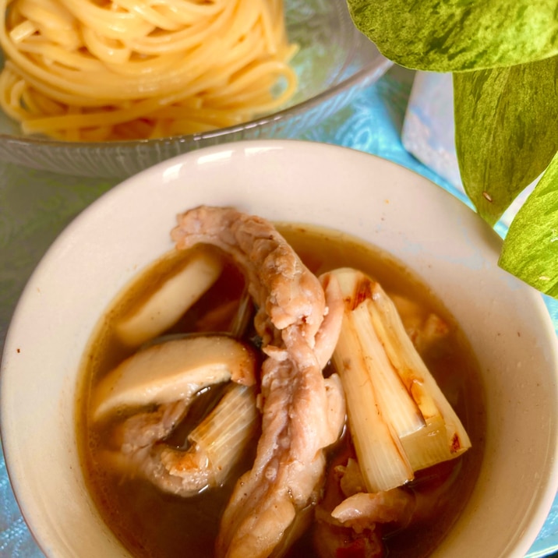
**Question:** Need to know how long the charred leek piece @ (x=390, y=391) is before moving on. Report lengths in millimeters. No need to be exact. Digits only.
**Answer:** 45

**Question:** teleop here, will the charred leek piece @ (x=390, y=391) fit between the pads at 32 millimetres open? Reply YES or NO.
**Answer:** YES

